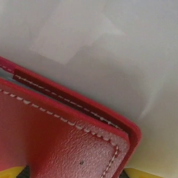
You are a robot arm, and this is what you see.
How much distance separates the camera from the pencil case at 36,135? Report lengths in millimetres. 80 mm
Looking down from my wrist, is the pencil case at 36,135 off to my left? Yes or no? yes
